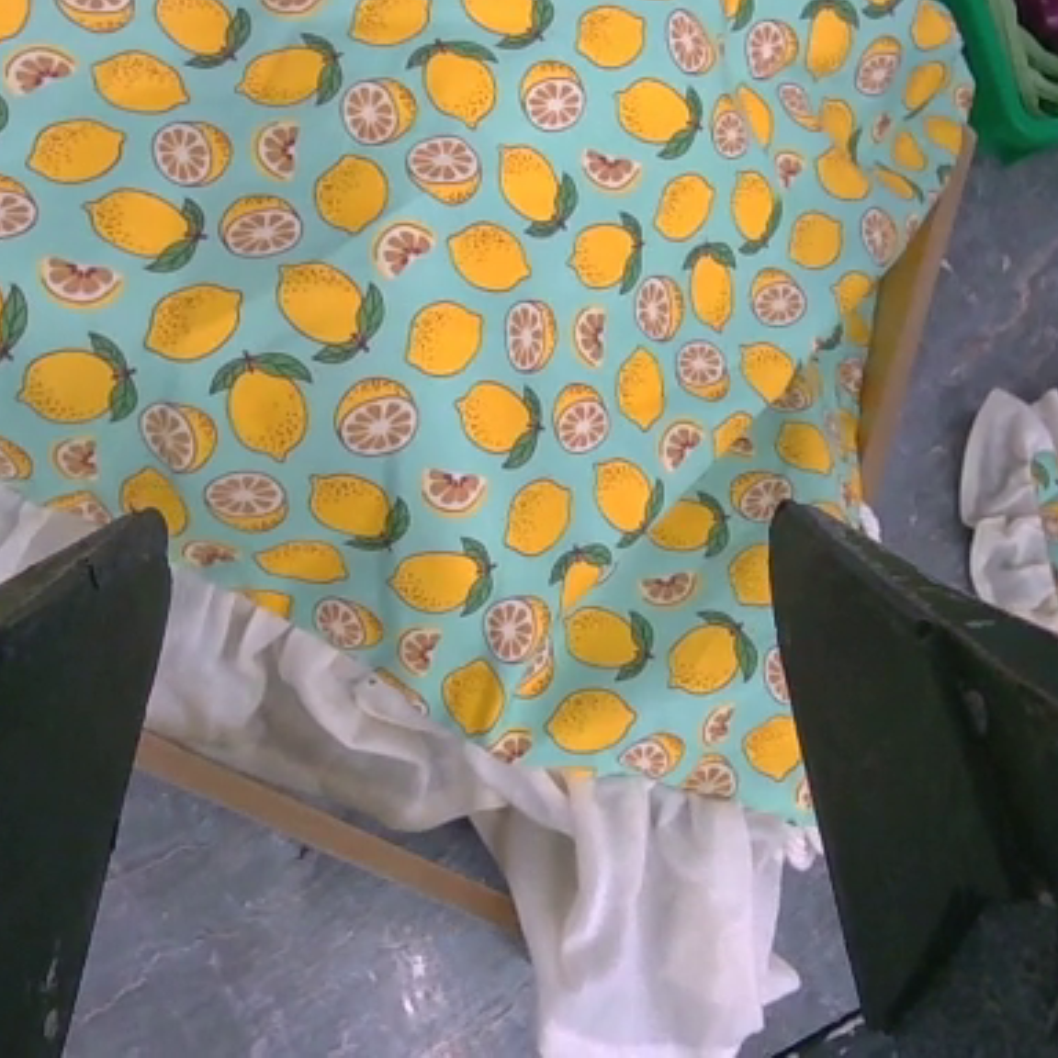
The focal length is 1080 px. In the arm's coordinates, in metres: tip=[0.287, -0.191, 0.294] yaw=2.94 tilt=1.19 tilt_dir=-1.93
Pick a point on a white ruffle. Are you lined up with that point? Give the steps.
White ruffle: pixel (640, 880)
Spot straight below the gripper: (235, 639)
Offset right in the image ≈ 0.116 m
Offset up in the image ≈ -0.068 m
Image right, in the arm's axes = (cos(yaw), sin(yaw)) = (cos(2.94), sin(2.94)) = (-0.980, 0.200)
Image up, in the arm's axes = (-sin(yaw), cos(yaw)) = (-0.200, -0.980)
Move = offset right × image right + offset up × image up = 0.116 × (-0.980, 0.200) + (-0.068) × (-0.200, -0.980) = (-0.100, 0.090) m
Target = tip + move = (0.287, -0.191) + (-0.100, 0.090) = (0.187, -0.101) m
Length of the move = √((-0.100)² + 0.090²) = 0.135 m
Lined up (within 0.02 m)? 0.135 ≥ 0.02, so no
